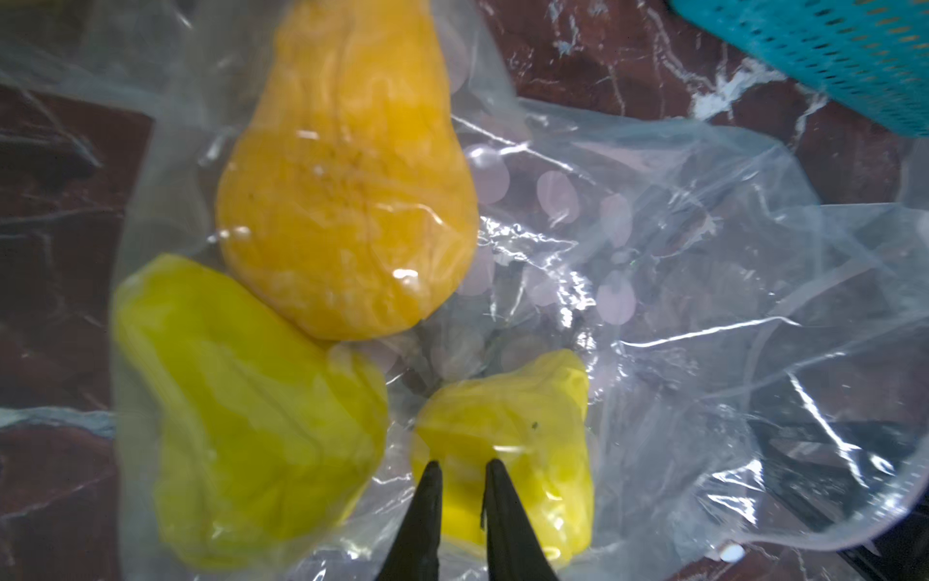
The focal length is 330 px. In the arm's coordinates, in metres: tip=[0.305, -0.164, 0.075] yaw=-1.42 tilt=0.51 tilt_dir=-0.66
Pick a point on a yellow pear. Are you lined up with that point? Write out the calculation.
Yellow pear: pixel (527, 427)
Going straight down, the gripper lands at: (459, 464)
Offset right in the picture ≈ 0.023 m
Offset up in the picture ≈ 0.007 m
Picture right, in the arm's axes = (cos(yaw), sin(yaw)) = (cos(-1.42), sin(-1.42)) = (0.150, -0.989)
Picture up, in the arm's axes = (-sin(yaw), cos(yaw)) = (0.989, 0.150)
Move = offset right × picture right + offset up × picture up = 0.023 × (0.150, -0.989) + 0.007 × (0.989, 0.150) = (0.010, -0.022) m
New position = tip + move = (0.305, -0.164) + (0.010, -0.022) = (0.315, -0.186) m
Length of the move = √(0.010² + (-0.022)²) = 0.024 m
Lined up (within 0.02 m)? 0.024 ≥ 0.02, so no
